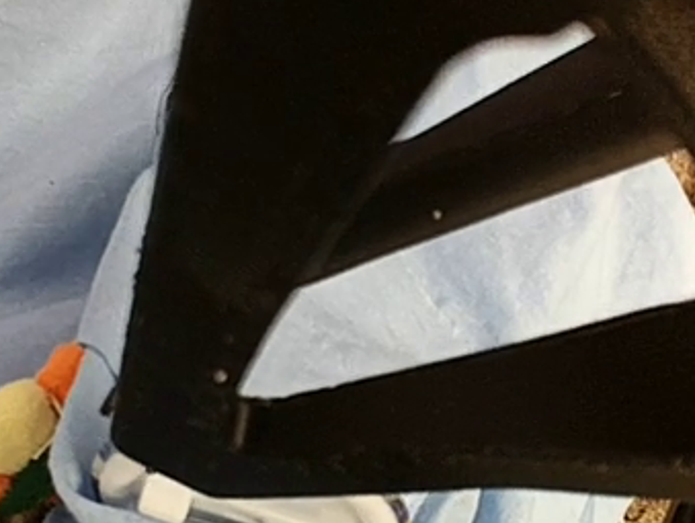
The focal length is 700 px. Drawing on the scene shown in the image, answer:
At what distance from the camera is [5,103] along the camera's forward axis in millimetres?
241

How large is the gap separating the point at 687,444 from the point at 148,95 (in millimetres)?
250

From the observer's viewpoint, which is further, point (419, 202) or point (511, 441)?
point (419, 202)

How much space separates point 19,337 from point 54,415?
11.3 cm

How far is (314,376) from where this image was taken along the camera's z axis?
16.5cm

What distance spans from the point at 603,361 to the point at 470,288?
0.160m

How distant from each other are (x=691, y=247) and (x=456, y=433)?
32.4cm

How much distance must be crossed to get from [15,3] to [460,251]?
7.91 inches

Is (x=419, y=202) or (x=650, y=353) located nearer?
(x=650, y=353)

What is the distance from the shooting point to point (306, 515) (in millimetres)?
84

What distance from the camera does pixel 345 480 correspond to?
6.3 cm

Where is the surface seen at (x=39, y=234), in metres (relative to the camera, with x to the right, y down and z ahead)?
(-0.108, -0.011, 0.232)

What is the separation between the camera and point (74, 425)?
91 millimetres

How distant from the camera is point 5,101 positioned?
241mm

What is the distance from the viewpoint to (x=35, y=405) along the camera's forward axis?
109mm

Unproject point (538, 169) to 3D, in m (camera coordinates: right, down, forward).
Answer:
(0.024, -0.012, 0.086)

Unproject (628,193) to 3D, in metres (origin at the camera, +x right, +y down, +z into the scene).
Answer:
(0.136, -0.034, 0.323)

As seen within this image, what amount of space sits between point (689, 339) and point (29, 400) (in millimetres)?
101

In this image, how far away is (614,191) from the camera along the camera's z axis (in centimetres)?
31.7

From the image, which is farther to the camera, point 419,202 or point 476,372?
point 419,202

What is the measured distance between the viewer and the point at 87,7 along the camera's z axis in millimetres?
262
